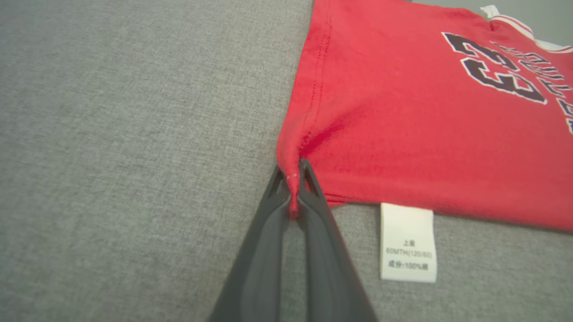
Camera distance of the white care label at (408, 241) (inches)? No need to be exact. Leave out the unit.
4
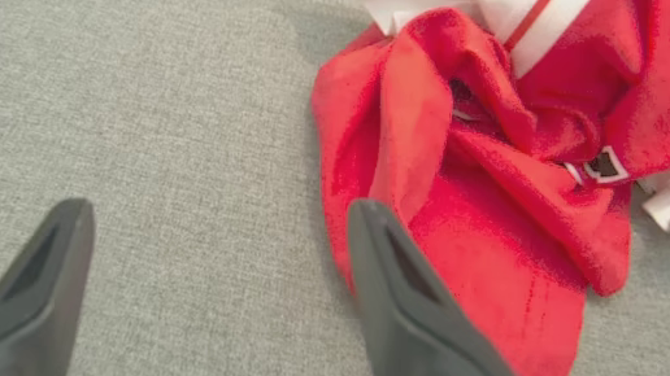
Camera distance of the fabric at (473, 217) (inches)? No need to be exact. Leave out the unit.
9
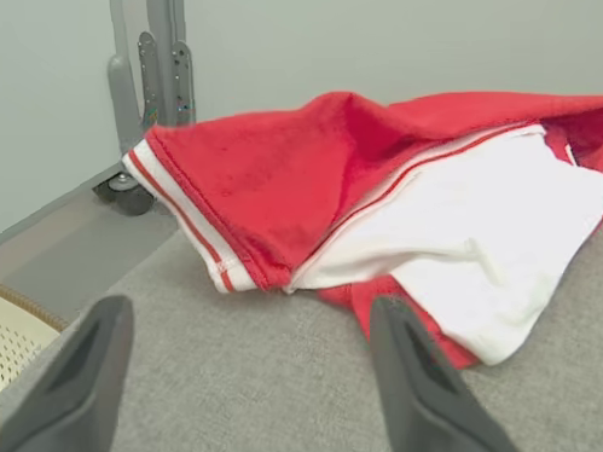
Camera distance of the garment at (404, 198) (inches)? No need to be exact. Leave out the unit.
12
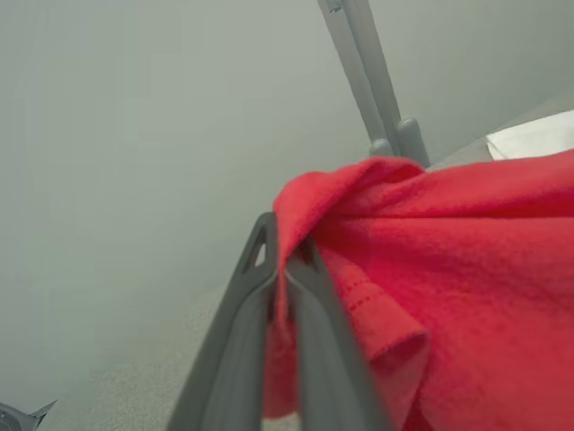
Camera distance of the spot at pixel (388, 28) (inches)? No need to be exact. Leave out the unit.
20
